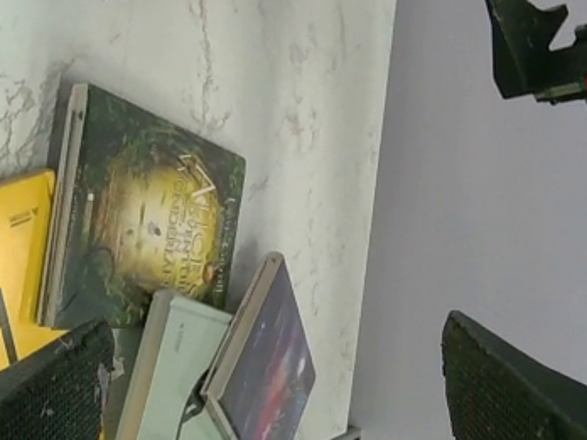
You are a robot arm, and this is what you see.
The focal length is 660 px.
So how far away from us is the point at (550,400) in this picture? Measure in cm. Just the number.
9.2
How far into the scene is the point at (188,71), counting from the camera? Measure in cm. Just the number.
53.1
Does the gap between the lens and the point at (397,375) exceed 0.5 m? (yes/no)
yes
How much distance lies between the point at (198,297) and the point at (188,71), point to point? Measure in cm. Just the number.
18.3
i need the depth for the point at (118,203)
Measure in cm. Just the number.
43.3
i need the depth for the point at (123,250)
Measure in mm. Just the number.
441
